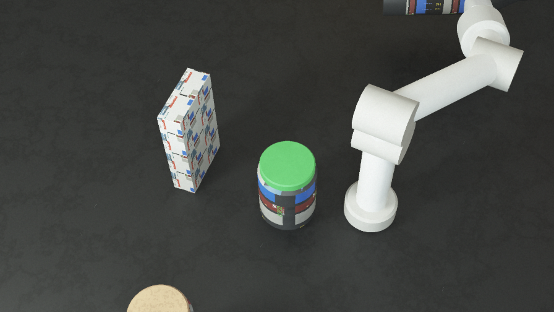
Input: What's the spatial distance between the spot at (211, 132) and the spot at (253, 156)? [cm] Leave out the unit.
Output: 9.1
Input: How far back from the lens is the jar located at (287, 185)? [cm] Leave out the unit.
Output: 94.7
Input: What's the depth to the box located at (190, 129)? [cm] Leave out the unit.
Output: 98.5
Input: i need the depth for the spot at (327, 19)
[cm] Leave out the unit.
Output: 131.7
